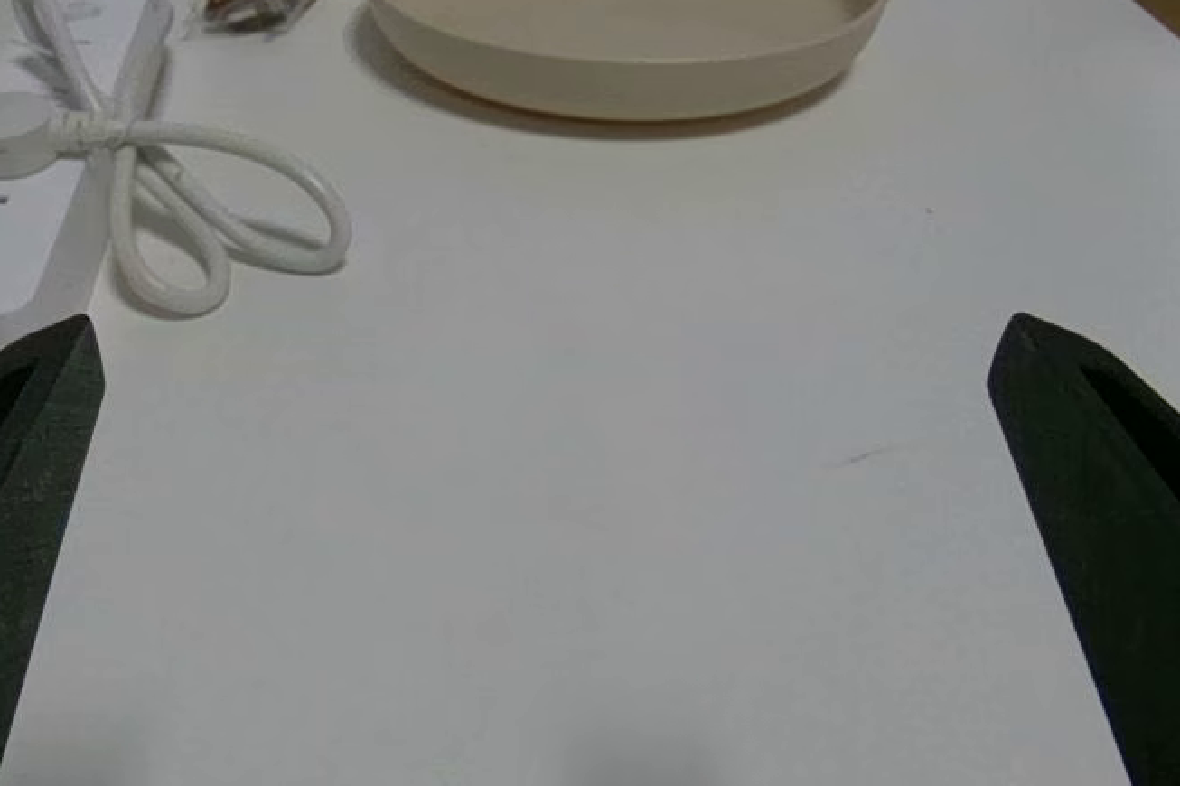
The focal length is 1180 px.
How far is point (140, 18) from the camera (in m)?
0.439
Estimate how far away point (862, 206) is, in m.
0.395
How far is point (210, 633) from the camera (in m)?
0.249
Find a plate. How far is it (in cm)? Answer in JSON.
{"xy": [604, 4], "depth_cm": 52.7}
